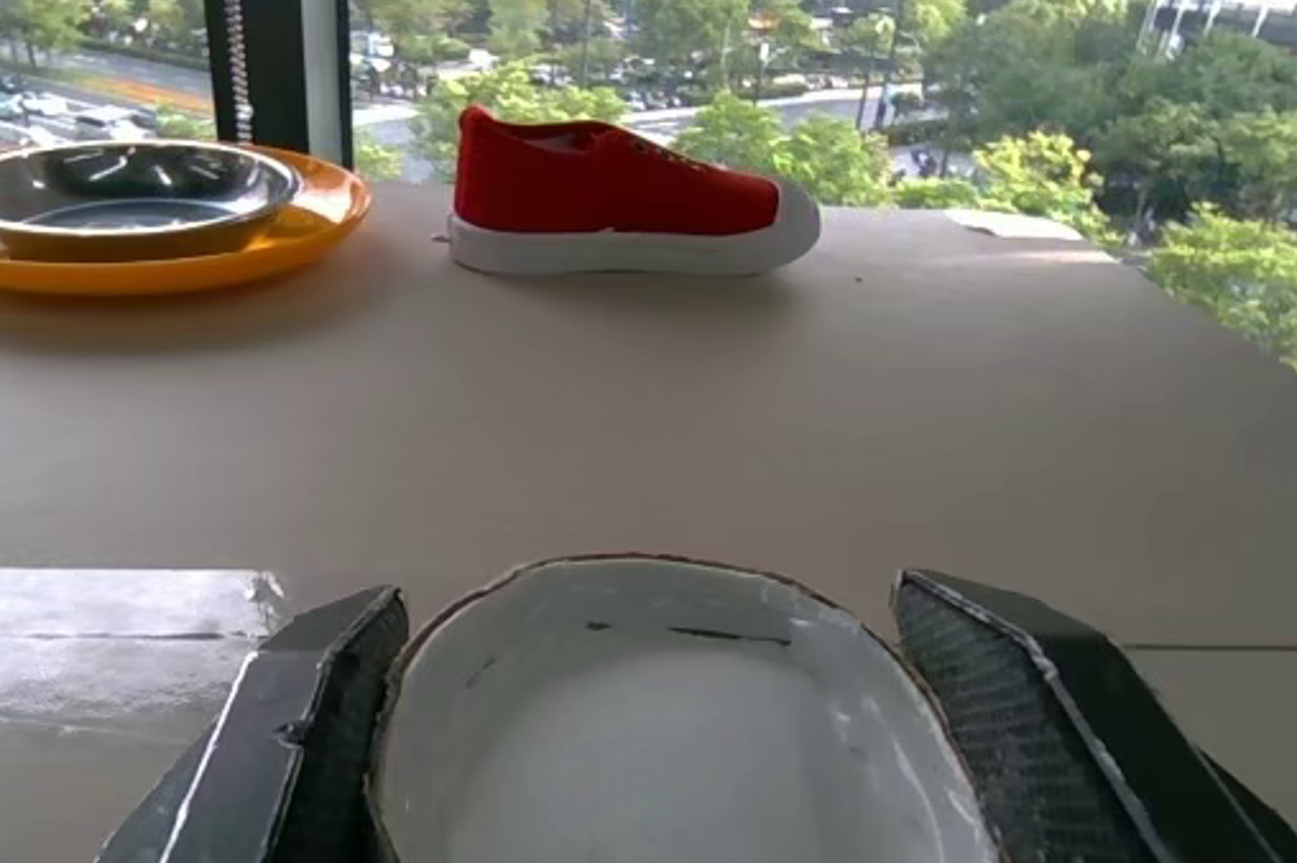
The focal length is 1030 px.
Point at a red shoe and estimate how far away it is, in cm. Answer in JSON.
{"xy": [626, 197], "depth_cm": 46.6}
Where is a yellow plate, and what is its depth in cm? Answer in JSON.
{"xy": [121, 274], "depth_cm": 37.7}
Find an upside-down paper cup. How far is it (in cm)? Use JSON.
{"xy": [680, 828], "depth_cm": 7.7}
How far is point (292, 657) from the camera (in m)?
0.08
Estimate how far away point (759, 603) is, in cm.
9.5
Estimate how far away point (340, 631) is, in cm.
8.4
